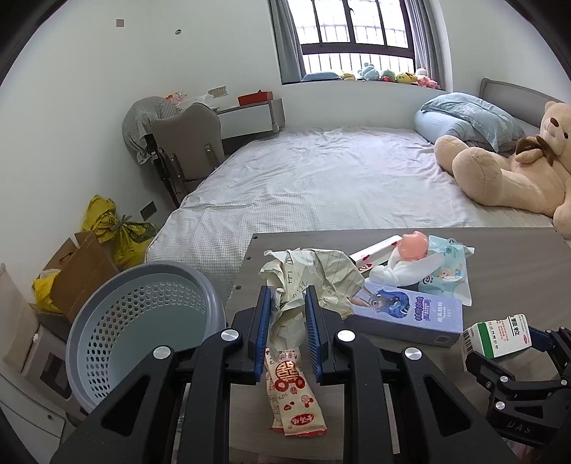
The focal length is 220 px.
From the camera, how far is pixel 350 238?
32.5 centimetres

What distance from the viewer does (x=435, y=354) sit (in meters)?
0.164

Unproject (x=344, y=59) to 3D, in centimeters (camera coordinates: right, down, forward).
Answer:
(50.0, -160.3, 135.2)

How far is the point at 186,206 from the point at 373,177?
0.668 metres

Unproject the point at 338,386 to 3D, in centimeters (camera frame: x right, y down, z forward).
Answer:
(4.8, 13.1, 16.6)

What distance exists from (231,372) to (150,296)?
35.2 cm

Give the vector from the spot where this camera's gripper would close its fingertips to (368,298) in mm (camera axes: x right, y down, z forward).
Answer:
(81, 20, 72)

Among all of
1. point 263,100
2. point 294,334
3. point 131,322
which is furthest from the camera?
point 263,100

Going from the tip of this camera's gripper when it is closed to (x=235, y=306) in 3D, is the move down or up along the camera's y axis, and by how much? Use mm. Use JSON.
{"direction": "down", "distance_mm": 42}

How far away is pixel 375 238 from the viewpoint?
315 mm

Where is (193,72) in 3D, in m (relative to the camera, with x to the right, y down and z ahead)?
(-0.790, -1.456, 1.313)

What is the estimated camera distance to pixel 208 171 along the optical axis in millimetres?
1245

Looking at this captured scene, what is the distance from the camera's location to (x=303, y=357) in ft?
0.645

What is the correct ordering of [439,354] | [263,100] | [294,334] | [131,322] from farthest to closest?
[263,100]
[131,322]
[439,354]
[294,334]

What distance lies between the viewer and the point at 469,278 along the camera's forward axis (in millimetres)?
222

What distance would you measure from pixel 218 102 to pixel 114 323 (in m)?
1.812

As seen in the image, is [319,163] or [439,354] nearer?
[439,354]

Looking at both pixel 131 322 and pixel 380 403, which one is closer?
pixel 380 403

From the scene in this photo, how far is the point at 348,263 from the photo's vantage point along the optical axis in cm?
15.2

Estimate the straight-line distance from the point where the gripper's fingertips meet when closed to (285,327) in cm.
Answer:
1.8

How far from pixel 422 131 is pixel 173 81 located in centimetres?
205.0

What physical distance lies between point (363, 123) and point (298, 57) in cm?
80.2

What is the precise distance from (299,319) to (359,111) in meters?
1.800

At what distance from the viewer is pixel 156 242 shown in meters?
0.595

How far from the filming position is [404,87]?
4.024 feet

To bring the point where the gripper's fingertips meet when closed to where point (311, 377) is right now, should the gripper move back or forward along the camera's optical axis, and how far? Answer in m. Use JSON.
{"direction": "forward", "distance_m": 0.048}

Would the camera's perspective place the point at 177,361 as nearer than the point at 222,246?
Yes
